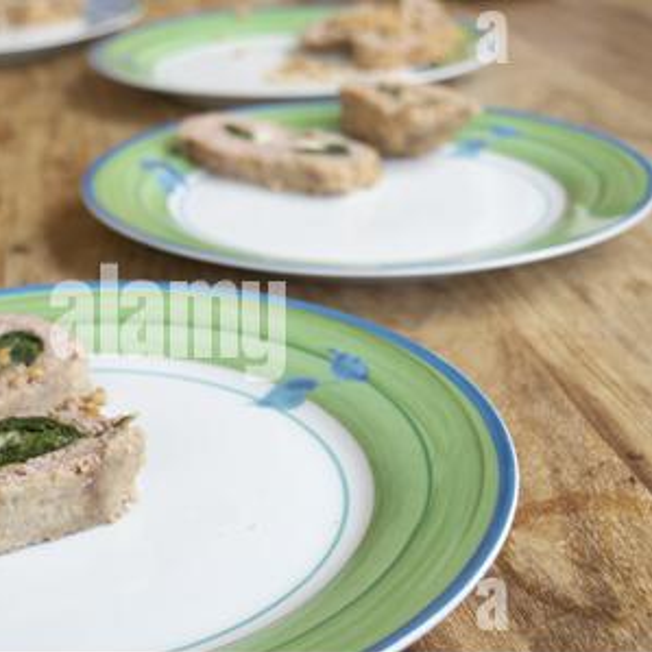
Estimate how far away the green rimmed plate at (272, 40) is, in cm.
94.7
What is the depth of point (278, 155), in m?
0.73
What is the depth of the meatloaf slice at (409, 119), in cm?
75.4
